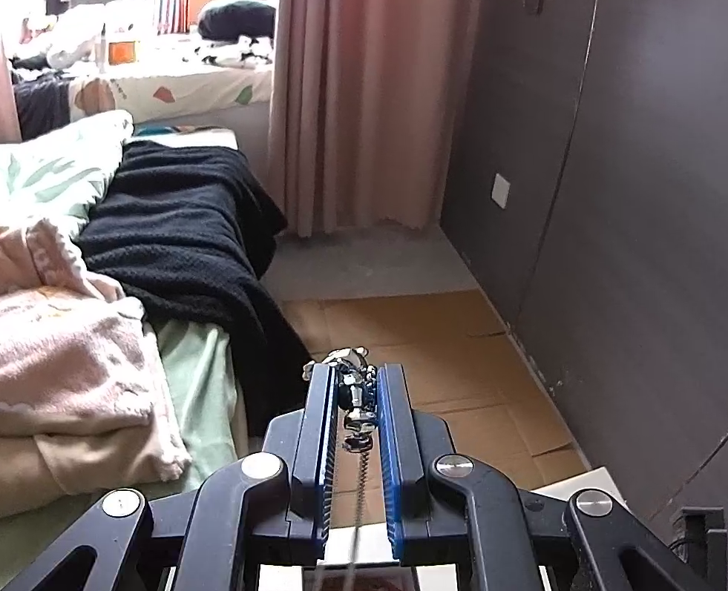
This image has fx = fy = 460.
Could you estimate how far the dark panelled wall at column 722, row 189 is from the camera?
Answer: 58.5 cm from the camera.
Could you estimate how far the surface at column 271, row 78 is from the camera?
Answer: 126.1 cm from the camera.
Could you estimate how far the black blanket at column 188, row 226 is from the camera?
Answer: 85.4 cm from the camera.
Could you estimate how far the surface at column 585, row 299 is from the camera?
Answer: 100.4 cm from the camera.
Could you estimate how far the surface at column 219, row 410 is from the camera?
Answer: 55.6 cm from the camera.
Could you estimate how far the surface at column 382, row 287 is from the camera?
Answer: 150.6 cm from the camera.
